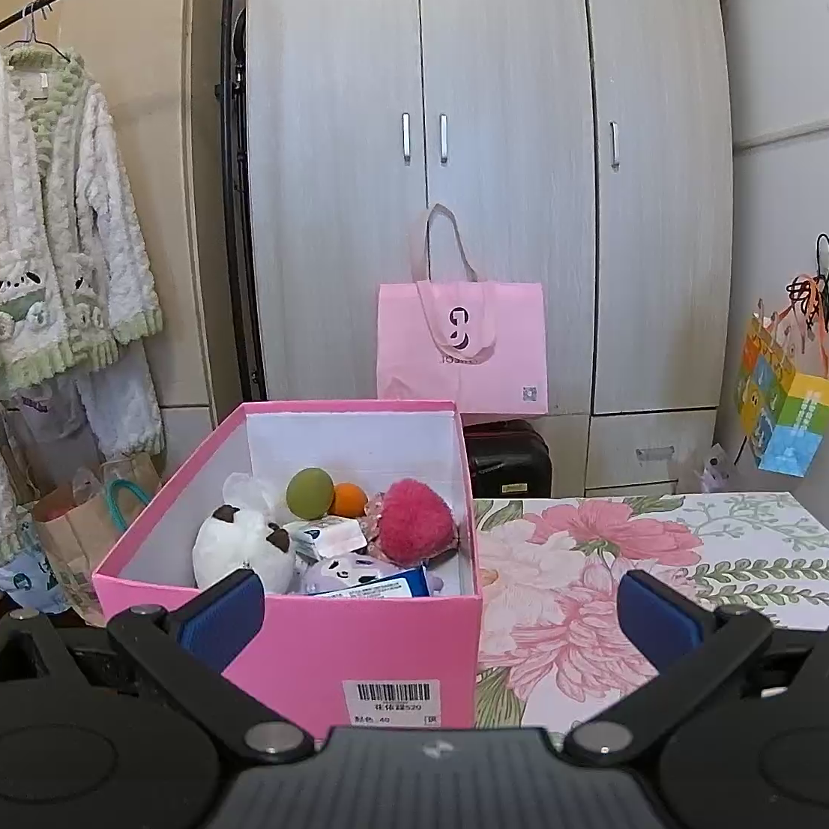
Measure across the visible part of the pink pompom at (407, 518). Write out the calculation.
True span ≈ 6.5 cm
Edge pixels: (391, 484), (428, 561)
Span in the image = √((428 - 391)² + (561 - 484)²) = 85 px
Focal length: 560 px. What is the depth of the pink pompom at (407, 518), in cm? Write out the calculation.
Distance from the camera = focal length × true span / span in the image = 560 × 6.5 / 85 = 42.8 cm
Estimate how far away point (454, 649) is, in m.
0.253
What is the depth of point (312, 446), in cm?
51.4
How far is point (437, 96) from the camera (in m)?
0.931
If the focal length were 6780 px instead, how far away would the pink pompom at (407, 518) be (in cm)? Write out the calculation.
Distance from the camera = focal length × true span / span in the image = 6780 × 6.5 / 85 = 518.5 cm
